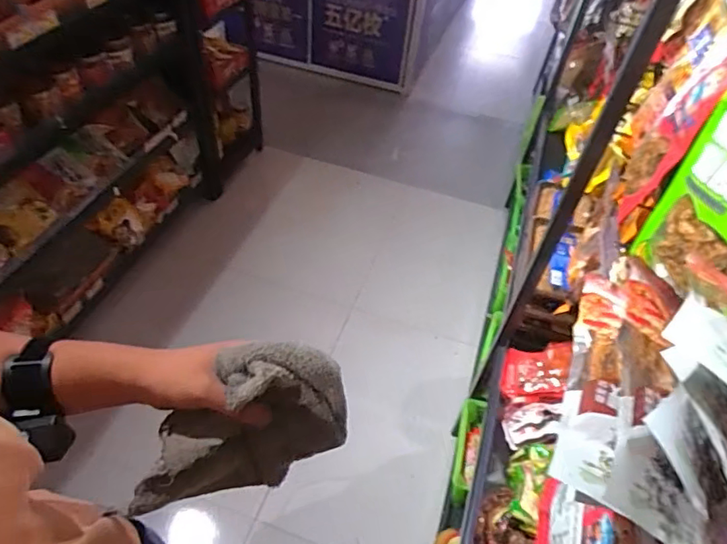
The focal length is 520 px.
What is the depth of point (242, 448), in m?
0.447
